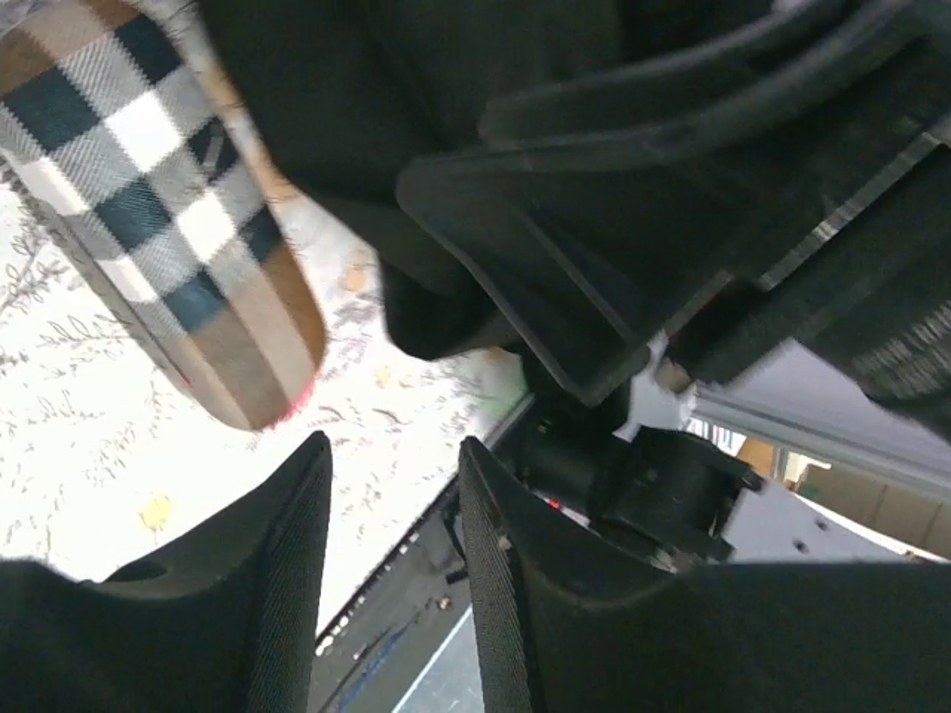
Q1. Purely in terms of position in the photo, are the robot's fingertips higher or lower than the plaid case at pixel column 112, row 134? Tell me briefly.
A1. The robot's fingertips are lower in the photo.

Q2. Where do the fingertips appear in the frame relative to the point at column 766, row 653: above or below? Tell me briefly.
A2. The fingertips appear above the point at column 766, row 653 in the frame.

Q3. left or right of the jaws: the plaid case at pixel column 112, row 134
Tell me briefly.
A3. Left, judging by the image.

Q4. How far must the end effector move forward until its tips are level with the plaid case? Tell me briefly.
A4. About 8.2 centimeters along the axis.

